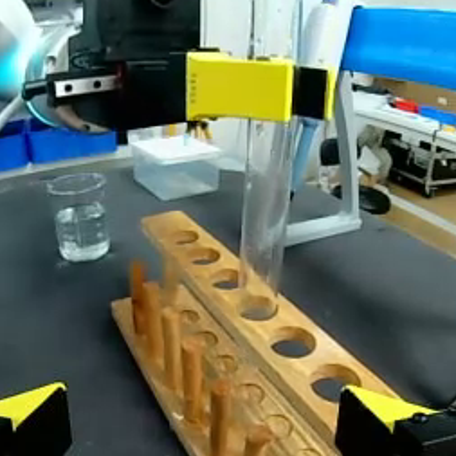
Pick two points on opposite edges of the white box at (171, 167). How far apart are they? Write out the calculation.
Actual span ≈ 13.6 cm
Endpoints: (134, 172), (218, 161)
Span in pixels = √((218 − 134)² + (172 − 161)²) = 85 px
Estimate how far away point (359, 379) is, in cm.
14.6
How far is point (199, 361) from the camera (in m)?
0.19
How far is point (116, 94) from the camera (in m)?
0.18
